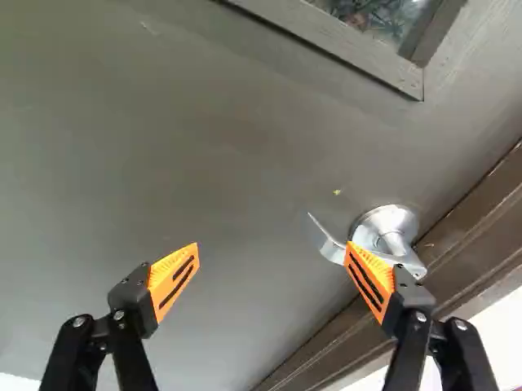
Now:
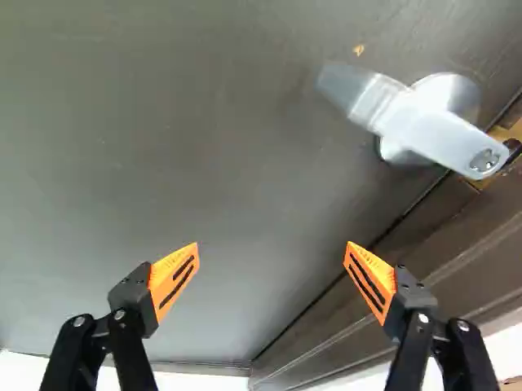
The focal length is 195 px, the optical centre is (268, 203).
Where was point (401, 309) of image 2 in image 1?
on the gripper
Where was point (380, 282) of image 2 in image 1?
on the gripper
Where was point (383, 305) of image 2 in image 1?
on the gripper
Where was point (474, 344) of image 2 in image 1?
on the gripper
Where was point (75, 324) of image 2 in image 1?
on the gripper
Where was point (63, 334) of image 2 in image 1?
on the gripper
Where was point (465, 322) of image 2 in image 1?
on the gripper
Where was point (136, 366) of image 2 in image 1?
on the gripper
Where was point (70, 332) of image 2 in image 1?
on the gripper
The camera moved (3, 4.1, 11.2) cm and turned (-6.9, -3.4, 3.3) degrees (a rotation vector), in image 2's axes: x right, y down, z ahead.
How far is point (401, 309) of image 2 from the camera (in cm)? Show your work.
Match in image 1: it moves with the camera, so can't triangulate
Estimated depth ≈ 11.1 cm
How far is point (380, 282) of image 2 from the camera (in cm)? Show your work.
Match in image 1: it moves with the camera, so can't triangulate
Estimated depth ≈ 12.7 cm
